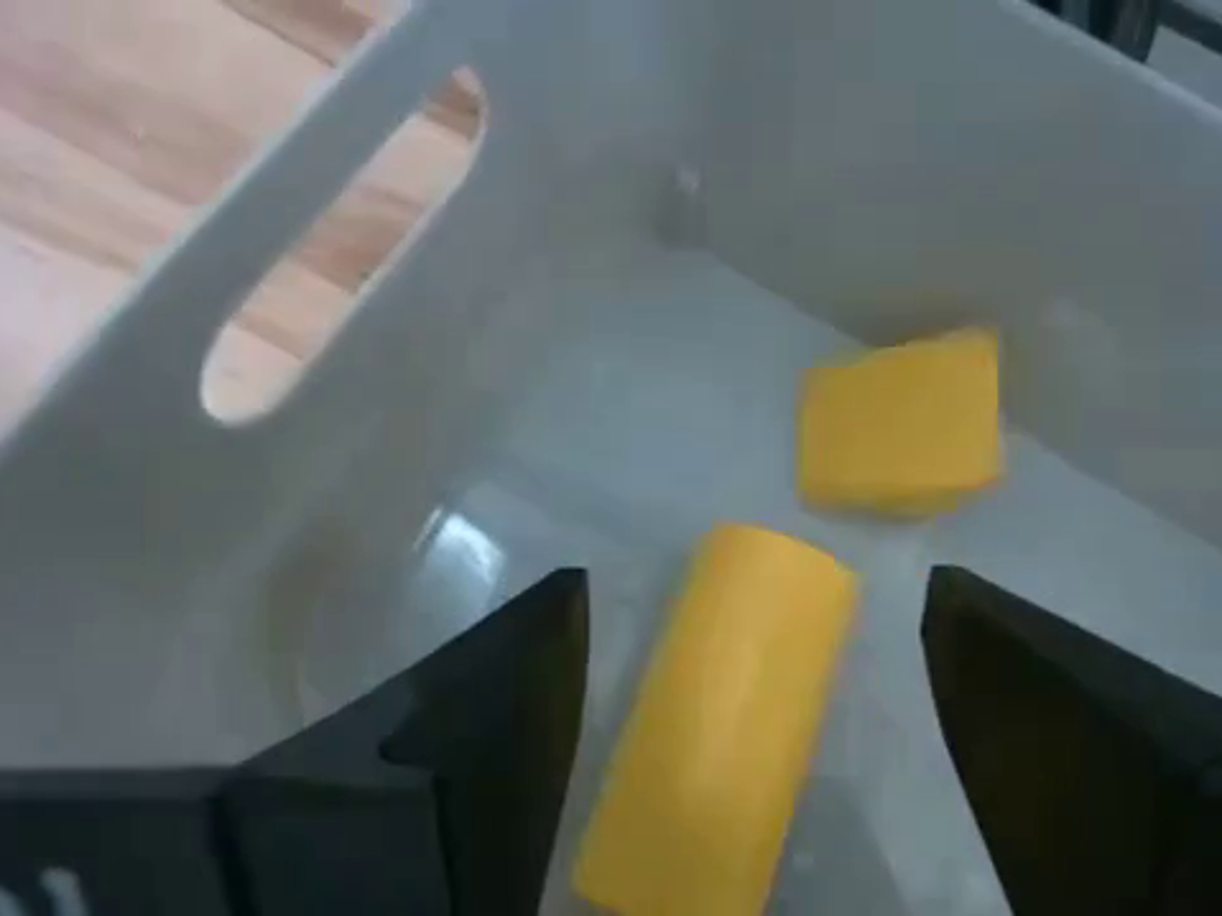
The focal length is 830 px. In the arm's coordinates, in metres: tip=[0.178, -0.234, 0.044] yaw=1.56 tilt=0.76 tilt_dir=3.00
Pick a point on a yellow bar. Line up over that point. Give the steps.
Yellow bar: at (720, 674)
Spot straight below the gripper: (740, 627)
Error right in the picture ≈ -0.003 m
Error up in the picture ≈ -0.007 m
Picture right, in the arm's axes = (cos(yaw), sin(yaw)) = (cos(1.56), sin(1.56)) = (0.011, 1.000)
Picture up, in the arm's axes = (-sin(yaw), cos(yaw)) = (-1.000, 0.011)
Move = error right · picture right + error up · picture up = -0.003 · (0.011, 1.000) + (-0.007) · (-1.000, 0.011) = (0.007, -0.003) m
Target = tip + move = (0.178, -0.234) + (0.007, -0.003) = (0.185, -0.237) m
Distance to move = √(0.007² + (-0.003)²) = 0.008 m
Lined up already (within 0.02 m)? 0.008 < 0.02, so yes
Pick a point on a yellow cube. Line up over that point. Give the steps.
Yellow cube: at (899, 422)
Spot straight below the gripper: (740, 627)
Error right in the picture ≈ 0.034 m
Error up in the picture ≈ 0.043 m
Picture right, in the arm's axes = (cos(yaw), sin(yaw)) = (cos(1.56), sin(1.56)) = (0.011, 1.000)
Picture up, in the arm's axes = (-sin(yaw), cos(yaw)) = (-1.000, 0.011)
Move = error right · picture right + error up · picture up = 0.034 · (0.011, 1.000) + 0.043 · (-1.000, 0.011) = (-0.043, 0.034) m
Target = tip + move = (0.178, -0.234) + (-0.043, 0.034) = (0.135, -0.200) m
Distance to move = √((-0.043)² + 0.034²) = 0.055 m
Lined up already (within 0.02 m)? 0.055 ≥ 0.02, so no
